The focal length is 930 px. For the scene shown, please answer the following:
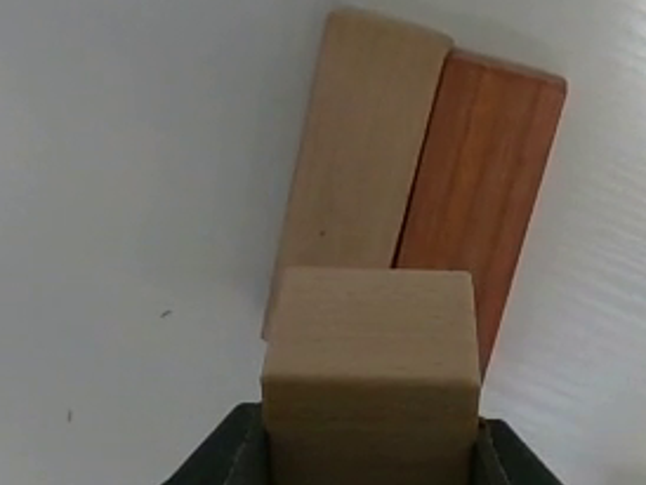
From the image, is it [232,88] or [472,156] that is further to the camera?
[232,88]

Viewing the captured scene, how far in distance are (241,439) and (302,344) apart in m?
0.018

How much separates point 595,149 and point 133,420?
161mm

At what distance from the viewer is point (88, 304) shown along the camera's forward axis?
0.921ft

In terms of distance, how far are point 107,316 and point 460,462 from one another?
6.76 inches

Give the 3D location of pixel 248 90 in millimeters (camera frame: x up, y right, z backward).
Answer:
(40, -19, -248)

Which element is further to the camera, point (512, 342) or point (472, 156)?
point (512, 342)

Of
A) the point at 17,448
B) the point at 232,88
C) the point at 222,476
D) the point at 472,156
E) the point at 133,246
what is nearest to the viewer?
the point at 222,476

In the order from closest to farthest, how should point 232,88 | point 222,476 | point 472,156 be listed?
point 222,476 < point 472,156 < point 232,88

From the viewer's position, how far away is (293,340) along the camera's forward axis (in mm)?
134

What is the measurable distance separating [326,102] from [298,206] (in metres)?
0.028

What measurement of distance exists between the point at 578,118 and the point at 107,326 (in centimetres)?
14.9

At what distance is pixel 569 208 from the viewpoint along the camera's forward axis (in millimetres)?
236

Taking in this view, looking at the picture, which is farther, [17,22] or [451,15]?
[17,22]

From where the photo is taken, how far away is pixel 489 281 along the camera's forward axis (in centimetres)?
23.3

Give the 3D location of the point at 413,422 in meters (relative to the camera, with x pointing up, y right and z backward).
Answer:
(-0.025, 0.013, -0.129)

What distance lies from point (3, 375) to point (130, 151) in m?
0.089

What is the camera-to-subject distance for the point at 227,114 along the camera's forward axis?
252 mm

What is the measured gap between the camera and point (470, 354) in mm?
129

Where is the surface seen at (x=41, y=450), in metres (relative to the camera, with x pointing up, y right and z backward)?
(-0.068, -0.091, -0.302)

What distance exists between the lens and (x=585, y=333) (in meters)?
0.244

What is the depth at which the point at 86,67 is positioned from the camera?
258 mm

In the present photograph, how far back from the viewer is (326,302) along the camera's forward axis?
14.0 centimetres
